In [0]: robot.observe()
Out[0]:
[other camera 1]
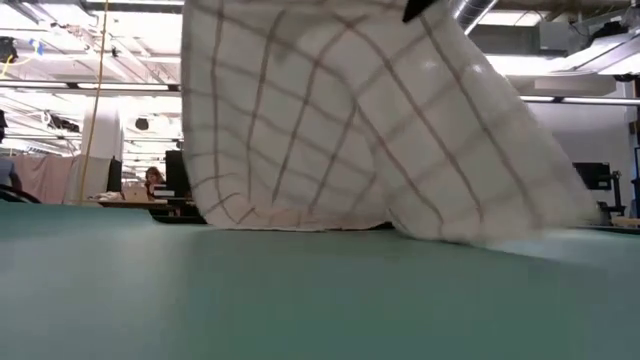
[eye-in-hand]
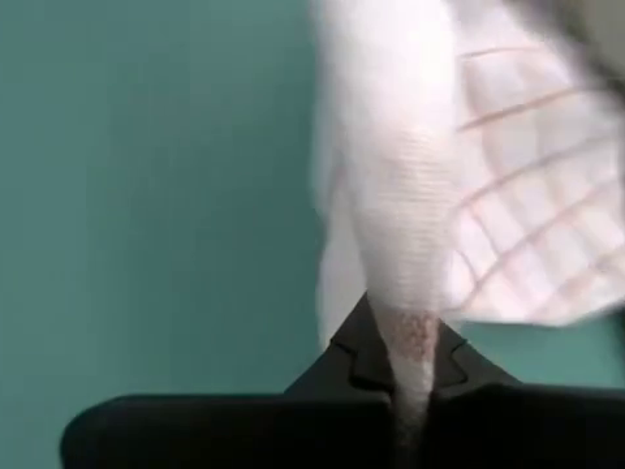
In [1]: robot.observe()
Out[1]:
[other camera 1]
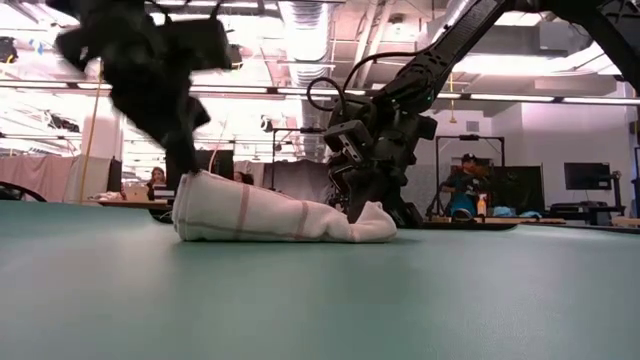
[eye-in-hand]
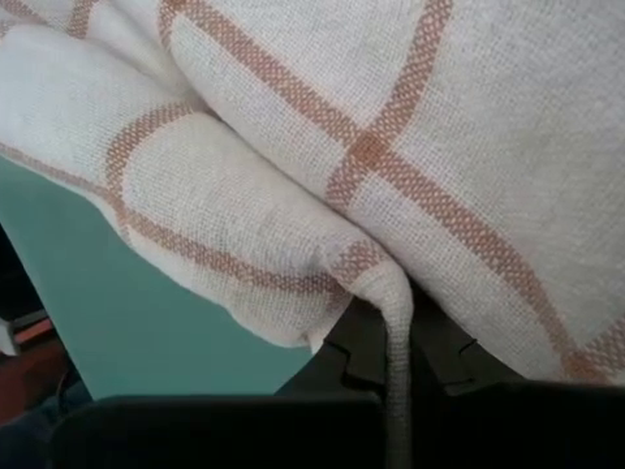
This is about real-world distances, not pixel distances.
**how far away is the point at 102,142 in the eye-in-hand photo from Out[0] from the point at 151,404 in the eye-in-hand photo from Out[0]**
35.2 cm

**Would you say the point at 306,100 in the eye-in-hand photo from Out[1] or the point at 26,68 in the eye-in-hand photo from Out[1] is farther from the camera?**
the point at 26,68 in the eye-in-hand photo from Out[1]

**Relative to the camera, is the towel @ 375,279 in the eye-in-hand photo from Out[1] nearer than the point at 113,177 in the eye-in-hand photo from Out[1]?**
yes

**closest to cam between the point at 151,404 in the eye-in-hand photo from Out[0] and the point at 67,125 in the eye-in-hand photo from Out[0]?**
the point at 151,404 in the eye-in-hand photo from Out[0]

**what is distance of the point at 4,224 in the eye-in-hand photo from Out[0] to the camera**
32.2 cm

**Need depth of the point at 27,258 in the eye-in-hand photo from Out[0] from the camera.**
32.1 cm

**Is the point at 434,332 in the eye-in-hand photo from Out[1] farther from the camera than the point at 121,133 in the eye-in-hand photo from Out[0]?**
no

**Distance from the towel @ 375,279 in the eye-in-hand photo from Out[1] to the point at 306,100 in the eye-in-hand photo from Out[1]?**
4.6 cm

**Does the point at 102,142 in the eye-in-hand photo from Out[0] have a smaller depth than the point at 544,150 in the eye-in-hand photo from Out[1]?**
no

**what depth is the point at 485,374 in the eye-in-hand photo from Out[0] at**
6.2 cm

